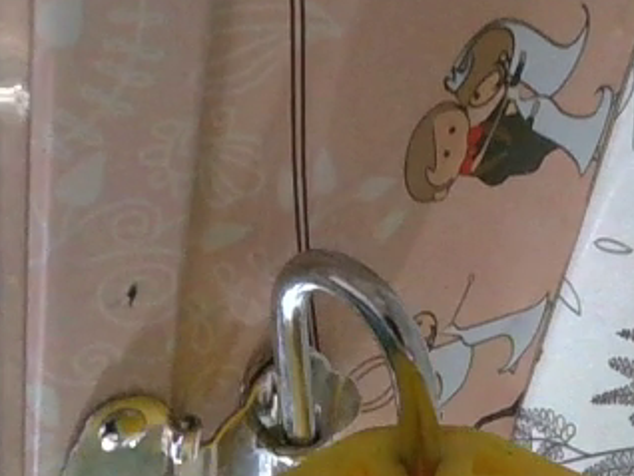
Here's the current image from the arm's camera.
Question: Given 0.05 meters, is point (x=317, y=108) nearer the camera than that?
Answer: No.

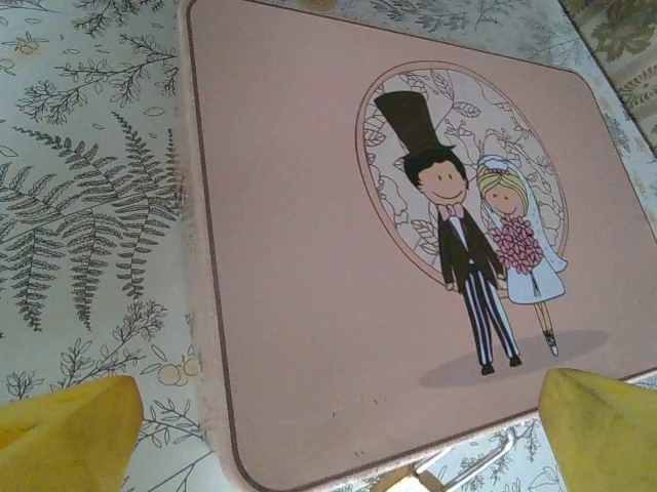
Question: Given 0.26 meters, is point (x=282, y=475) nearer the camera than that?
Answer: Yes.

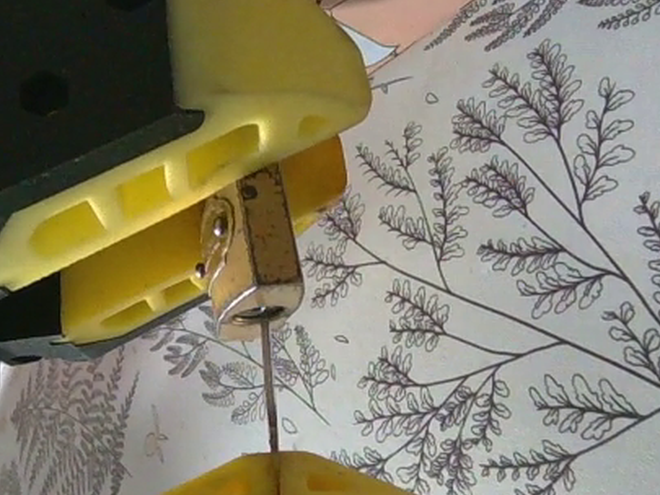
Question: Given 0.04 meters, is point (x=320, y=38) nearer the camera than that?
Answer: No.

